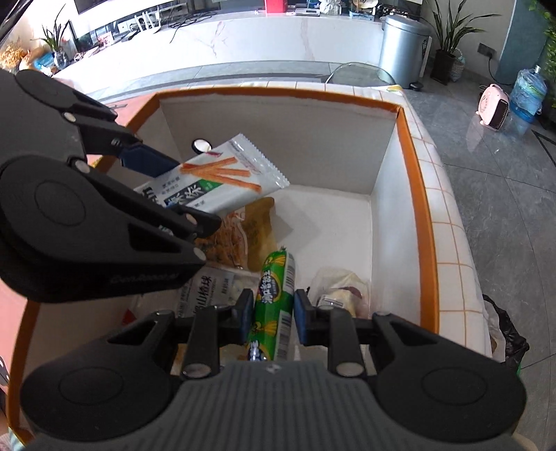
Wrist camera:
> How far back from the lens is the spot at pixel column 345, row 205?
260 mm.
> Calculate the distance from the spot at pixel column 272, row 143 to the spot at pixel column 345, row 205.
96 mm.
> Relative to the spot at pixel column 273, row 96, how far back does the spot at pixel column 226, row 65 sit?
1182 mm.
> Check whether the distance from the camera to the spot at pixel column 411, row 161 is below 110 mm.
No.
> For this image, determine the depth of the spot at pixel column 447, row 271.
219 mm.
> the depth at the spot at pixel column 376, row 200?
237 mm.
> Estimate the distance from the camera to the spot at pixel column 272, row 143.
230 mm.
